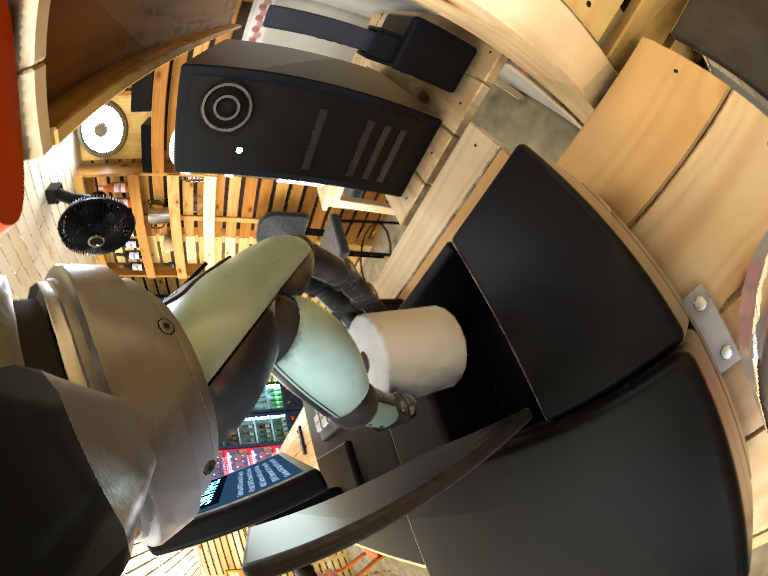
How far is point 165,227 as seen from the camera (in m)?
1.831

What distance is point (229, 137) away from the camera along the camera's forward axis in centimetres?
36.1

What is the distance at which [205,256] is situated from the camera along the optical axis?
201.1 centimetres

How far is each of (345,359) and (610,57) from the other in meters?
0.393

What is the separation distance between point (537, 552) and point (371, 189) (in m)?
0.563

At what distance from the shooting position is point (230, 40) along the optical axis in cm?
44.8

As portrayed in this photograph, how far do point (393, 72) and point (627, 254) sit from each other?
0.727 metres

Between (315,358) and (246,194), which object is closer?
(315,358)

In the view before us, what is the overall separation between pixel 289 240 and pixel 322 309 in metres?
0.039

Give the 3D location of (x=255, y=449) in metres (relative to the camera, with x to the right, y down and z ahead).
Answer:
(-2.004, 2.518, 3.817)

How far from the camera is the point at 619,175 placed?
214mm

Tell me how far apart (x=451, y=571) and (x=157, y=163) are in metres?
2.085

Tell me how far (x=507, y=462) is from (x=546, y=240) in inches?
5.54

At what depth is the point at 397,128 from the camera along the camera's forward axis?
0.441 m

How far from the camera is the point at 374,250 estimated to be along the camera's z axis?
279.0 centimetres

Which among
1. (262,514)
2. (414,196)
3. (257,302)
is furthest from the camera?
(414,196)

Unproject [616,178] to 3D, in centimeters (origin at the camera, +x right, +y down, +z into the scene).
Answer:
(23.5, -11.1, 21.8)

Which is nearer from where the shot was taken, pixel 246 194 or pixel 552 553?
pixel 552 553

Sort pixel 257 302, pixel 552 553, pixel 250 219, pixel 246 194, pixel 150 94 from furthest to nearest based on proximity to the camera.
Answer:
pixel 250 219, pixel 246 194, pixel 150 94, pixel 552 553, pixel 257 302

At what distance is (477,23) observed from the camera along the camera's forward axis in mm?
198

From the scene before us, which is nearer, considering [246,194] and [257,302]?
[257,302]

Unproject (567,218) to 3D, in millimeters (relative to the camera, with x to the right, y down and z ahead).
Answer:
(104, -40, 142)

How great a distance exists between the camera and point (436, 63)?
36.7cm
